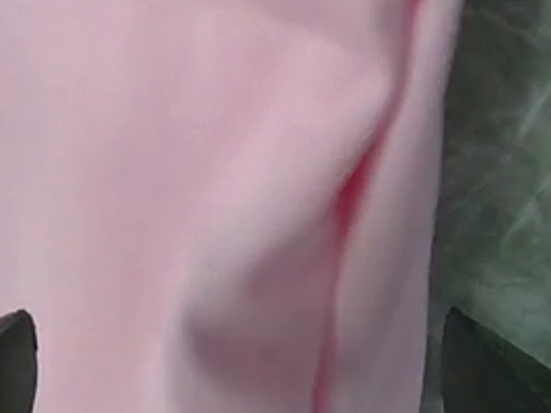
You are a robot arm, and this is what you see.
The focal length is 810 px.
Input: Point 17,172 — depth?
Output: approximately 20.0 cm
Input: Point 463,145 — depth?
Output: approximately 16.8 cm
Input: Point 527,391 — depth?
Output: approximately 10.4 cm
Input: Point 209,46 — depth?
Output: approximately 15.8 cm
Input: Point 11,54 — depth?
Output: approximately 19.2 cm
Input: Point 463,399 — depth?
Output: approximately 13.2 cm
